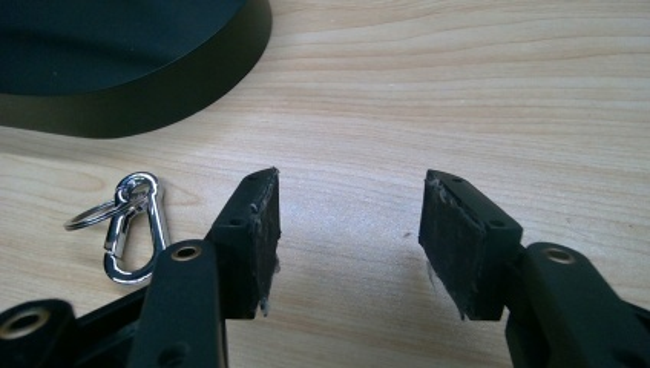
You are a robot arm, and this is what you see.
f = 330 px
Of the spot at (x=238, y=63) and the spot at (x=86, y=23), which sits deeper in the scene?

the spot at (x=86, y=23)

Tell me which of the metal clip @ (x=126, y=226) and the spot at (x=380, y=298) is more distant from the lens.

the metal clip @ (x=126, y=226)

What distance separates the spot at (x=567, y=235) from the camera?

117 mm

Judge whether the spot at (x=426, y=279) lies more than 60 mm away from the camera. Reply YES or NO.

YES

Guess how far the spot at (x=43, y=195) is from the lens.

150 mm

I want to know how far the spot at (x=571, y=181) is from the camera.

127 mm

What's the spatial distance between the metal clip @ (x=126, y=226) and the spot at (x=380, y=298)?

103 mm

